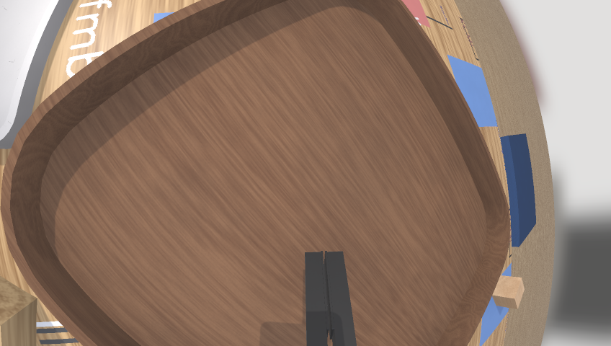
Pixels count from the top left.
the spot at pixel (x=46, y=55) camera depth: 75 mm.
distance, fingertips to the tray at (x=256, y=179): 47 mm.
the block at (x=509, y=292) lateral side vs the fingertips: Right.
